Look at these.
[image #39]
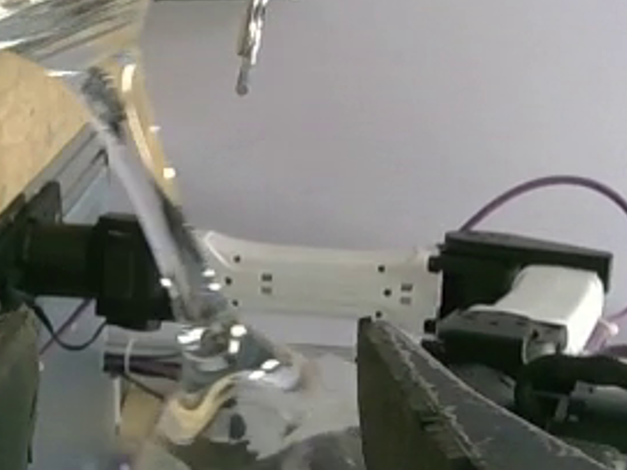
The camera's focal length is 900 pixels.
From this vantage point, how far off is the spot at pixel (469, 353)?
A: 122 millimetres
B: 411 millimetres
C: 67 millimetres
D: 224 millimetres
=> B
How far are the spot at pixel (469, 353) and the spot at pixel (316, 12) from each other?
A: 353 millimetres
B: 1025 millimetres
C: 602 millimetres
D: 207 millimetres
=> C
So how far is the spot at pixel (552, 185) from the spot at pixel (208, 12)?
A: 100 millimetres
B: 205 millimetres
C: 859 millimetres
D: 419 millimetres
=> D
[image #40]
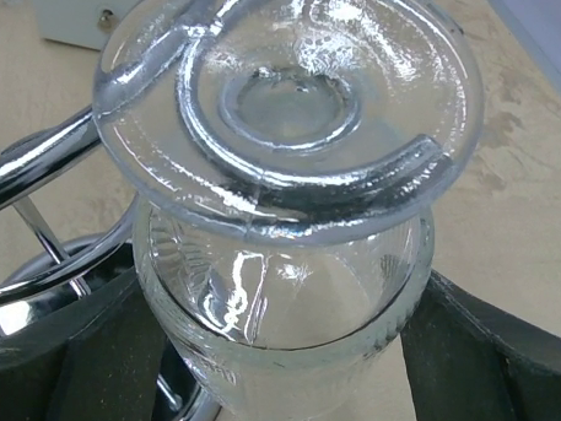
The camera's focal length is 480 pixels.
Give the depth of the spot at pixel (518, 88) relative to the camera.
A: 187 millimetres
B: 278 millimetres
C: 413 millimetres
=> C
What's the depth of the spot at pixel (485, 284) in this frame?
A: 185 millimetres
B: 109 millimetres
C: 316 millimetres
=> C
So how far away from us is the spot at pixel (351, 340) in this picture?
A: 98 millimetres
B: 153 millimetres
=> A
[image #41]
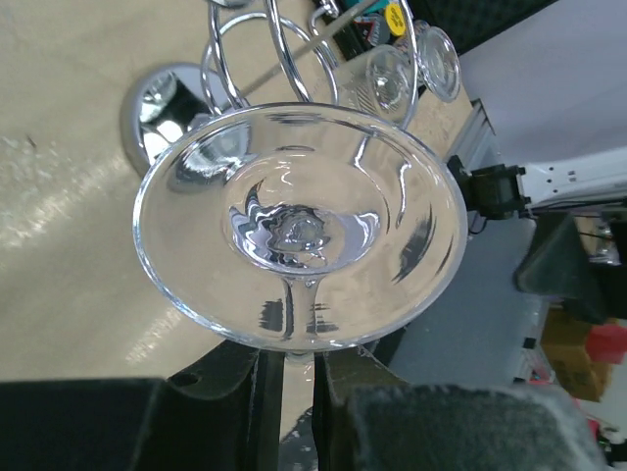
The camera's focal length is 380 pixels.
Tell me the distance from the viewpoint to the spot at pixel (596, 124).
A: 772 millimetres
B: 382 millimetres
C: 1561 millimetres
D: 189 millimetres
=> A
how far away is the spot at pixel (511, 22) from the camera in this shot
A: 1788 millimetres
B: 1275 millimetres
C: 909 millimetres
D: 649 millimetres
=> D
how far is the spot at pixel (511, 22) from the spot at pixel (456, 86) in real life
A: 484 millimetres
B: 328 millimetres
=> A
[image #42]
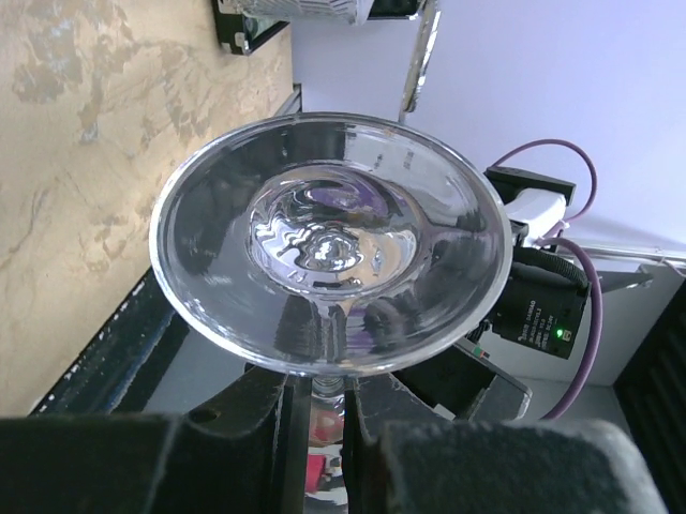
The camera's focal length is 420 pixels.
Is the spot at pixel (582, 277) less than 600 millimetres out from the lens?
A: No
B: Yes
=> B
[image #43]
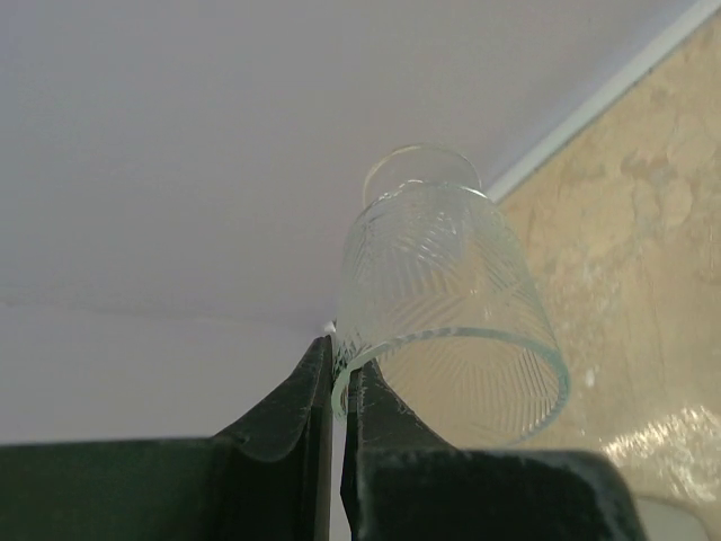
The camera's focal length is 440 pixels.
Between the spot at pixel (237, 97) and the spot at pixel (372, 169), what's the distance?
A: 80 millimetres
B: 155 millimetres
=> B
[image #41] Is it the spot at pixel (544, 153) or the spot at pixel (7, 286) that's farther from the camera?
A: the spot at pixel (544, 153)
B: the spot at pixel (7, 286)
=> A
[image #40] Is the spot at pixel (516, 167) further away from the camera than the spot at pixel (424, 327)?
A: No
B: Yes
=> B
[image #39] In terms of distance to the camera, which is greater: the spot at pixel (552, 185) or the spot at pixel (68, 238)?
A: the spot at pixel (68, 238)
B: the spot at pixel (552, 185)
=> B
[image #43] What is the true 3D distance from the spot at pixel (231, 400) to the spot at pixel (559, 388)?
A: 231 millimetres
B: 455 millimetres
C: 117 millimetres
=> B
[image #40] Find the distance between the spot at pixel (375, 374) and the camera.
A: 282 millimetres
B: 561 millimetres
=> A
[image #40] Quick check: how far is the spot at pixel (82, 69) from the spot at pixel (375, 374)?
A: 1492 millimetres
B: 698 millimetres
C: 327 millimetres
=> C
